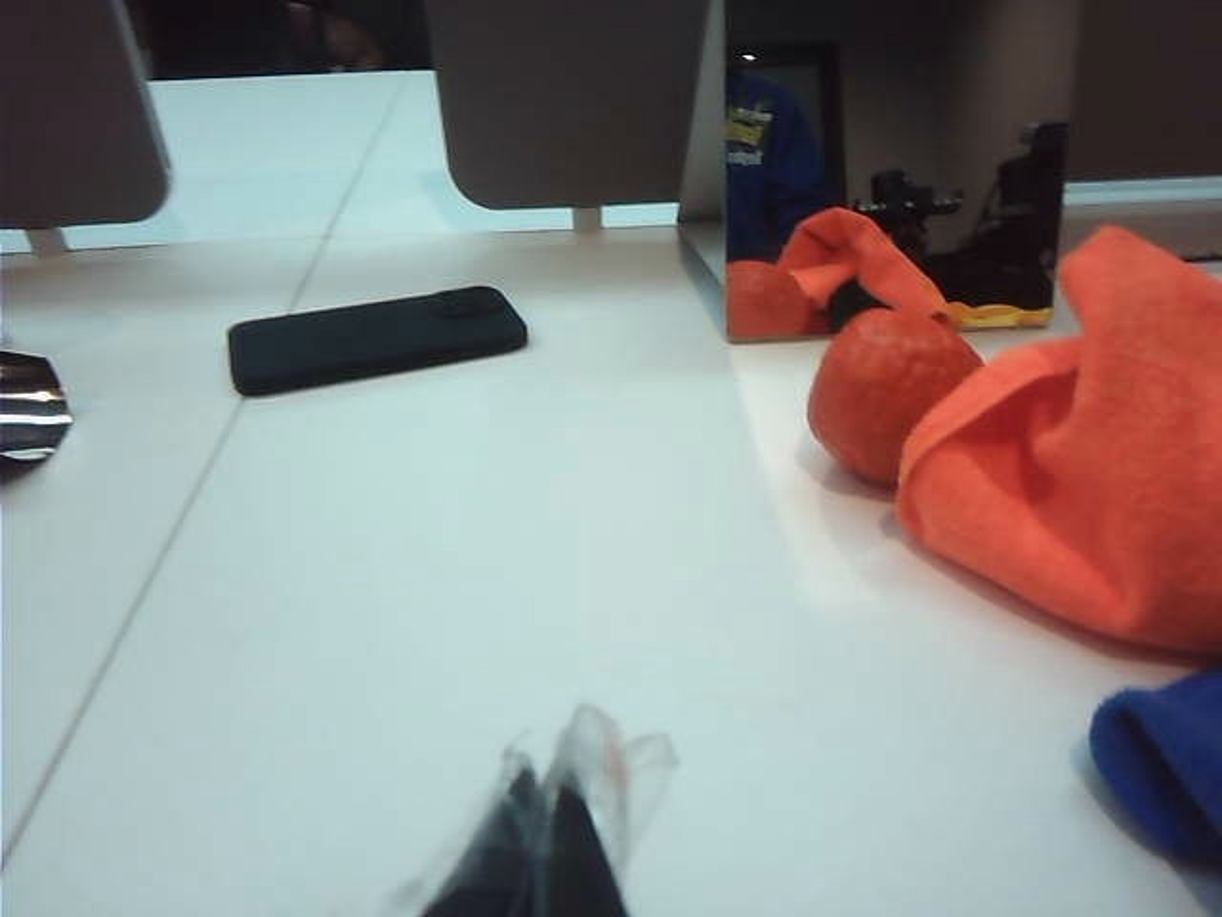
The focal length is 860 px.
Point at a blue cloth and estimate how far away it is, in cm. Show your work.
Location: (1156, 740)
Endpoints: (1156, 690), (1156, 845)
Apparent span = 845 - 690 = 155 px
True span ~ 4.1 cm
Distance from the camera = focal length * true span / apparent span = 860 * 4.1 / 155 = 22.7 cm
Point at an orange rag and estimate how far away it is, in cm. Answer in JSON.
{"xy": [1062, 476], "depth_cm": 31.4}
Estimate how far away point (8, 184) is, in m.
0.606
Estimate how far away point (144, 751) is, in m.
0.269
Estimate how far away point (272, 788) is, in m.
0.257
